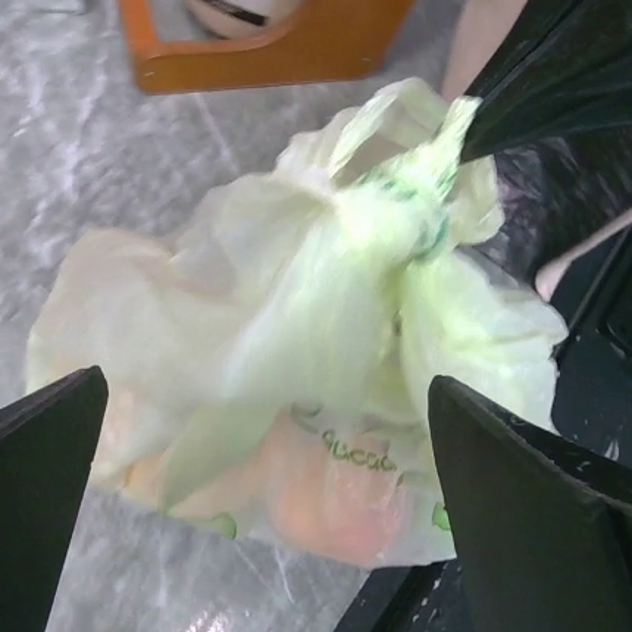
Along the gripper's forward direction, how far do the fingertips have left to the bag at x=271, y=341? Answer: About 0.3 inches.
